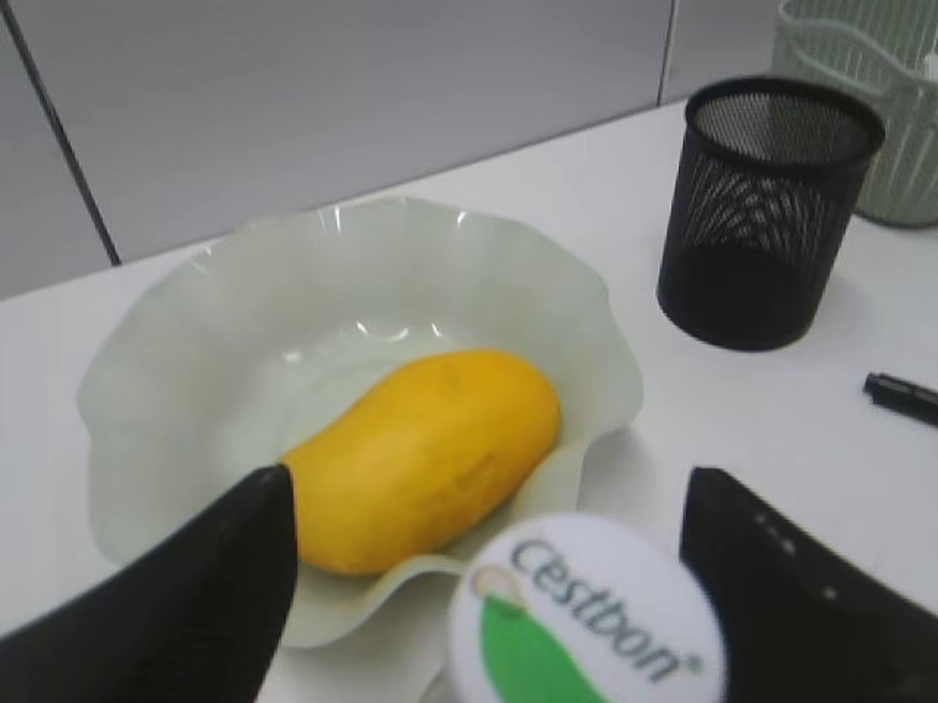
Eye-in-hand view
fingertip approach offset of the basket at (871,50) (millimeters): 307
forward fingertip travel left to the mango (millimeters): 121
the basket at (871,50) offset from gripper (L/R) (millimeters): right: 206
the mango lateral displacement from the gripper axis (millimeters): left: 10
